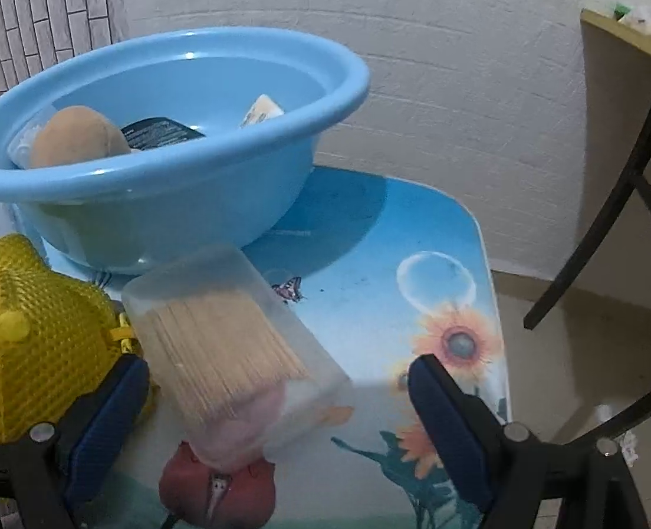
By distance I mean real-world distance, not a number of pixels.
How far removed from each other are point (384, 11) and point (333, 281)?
1.815 feet

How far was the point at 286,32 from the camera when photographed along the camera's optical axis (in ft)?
0.80

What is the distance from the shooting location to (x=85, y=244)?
144 mm

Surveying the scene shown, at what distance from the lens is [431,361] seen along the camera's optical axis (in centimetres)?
10.4

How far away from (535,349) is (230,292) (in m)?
0.91

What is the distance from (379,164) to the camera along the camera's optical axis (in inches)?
29.33

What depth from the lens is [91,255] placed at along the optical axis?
0.504 ft

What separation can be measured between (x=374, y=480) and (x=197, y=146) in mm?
138

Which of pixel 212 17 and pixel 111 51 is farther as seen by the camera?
pixel 212 17

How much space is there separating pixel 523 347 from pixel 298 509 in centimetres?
89.2

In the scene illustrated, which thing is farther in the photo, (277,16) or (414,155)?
(414,155)

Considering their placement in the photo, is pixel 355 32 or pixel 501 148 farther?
pixel 501 148

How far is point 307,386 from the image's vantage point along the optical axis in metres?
0.15

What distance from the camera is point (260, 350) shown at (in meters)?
0.15

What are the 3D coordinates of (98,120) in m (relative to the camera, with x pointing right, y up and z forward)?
(-0.090, 0.059, 0.116)

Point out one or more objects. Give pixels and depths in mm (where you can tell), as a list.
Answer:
- tan plush ball (76, 141): 109 mm
- small packet (262, 109): 245 mm
- blue basin (165, 189)

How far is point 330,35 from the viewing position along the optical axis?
561 mm

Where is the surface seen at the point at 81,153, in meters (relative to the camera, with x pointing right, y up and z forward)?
(-0.092, 0.043, 0.111)
